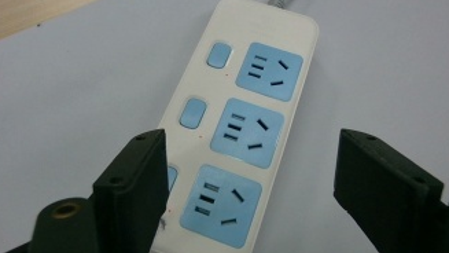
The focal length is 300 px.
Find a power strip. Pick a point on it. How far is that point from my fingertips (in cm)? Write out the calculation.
Where the fingertips would meet: pixel (253, 149), depth: about 11.4 cm
Power strip: pixel (227, 120), depth: about 17.0 cm
Ahead = object depth - fingertip depth = 17.0 - 11.4 = 5.6 cm
Right of the fingertips: about -1.0 cm
Down from the fingertips: about -1.3 cm
Distance = sqrt(ahead^2 + right^2 + down^2) = sqrt(5.6^2 + (-1.0)^2 + (-1.3)^2) = 5.8 cm
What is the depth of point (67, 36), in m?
0.23
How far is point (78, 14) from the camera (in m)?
0.24
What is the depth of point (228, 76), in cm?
18.1
